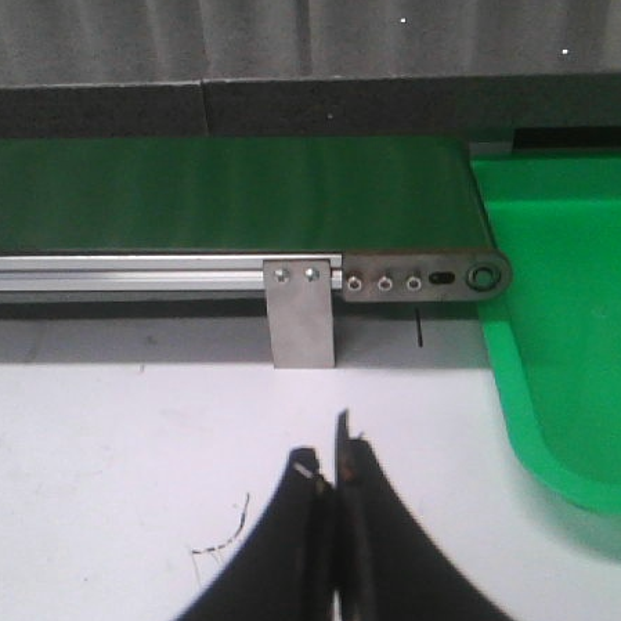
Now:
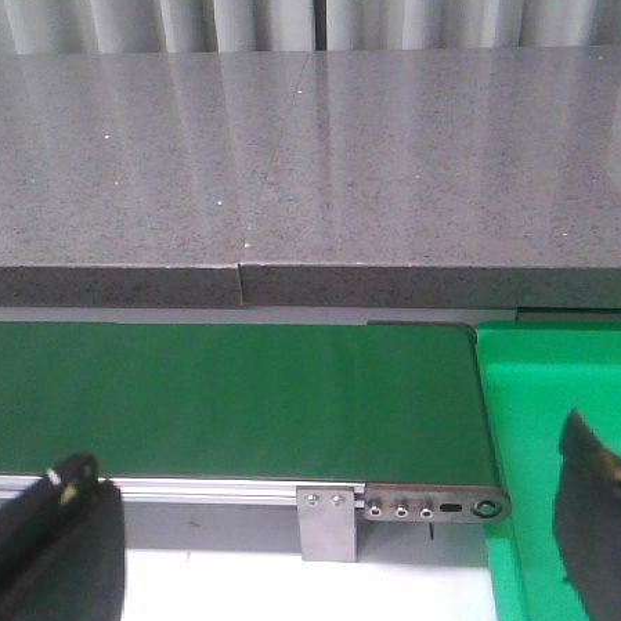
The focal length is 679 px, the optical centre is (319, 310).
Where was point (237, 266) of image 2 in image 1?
[199, 83]
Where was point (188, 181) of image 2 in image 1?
[151, 30]
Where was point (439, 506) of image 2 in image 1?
[428, 276]
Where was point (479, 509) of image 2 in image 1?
[474, 280]
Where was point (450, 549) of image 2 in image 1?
[442, 354]
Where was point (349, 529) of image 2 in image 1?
[325, 317]
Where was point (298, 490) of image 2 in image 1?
[264, 264]
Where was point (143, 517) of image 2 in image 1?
[93, 334]
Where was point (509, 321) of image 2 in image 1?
[505, 155]
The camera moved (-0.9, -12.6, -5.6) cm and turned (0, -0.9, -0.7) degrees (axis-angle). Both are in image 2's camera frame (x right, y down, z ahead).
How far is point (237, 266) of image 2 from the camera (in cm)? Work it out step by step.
Same point in image 1: (199, 83)
Lens distortion: small
With the camera's turn undone = (199, 83) rotated by (0, 0.9, 0.7) degrees = (213, 82)
Disparity in y = 82 - 266 = -184 px
Pixels from centre = 82 - 310 = -228 px
Depth = (focal length * move down - pixels from centre * move ahead) / disparity = (679 * (-12.6) - (-228) * (-5.6)) / (-184) = (-8555.4 - 1276.8) / (-184) = -9832.2 / (-184) = 53.4 cm
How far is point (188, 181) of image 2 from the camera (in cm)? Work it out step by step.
Same point in image 1: (151, 30)
Lens distortion: small
With the camera's turn undone = (151, 30) rotated by (0, 0.9, 0.7) degrees = (166, 29)
Disparity in y = 29 - 181 = -152 px
Pixels from centre = 29 - 310 = -281 px
Depth = (focal length * move down - pixels from centre * move ahead) / disparity = (679 * (-12.6) - (-281) * (-5.6)) / (-152) = (-8555.4 - 1573.6) / (-152) = -10129 / (-152) = 66.6 cm
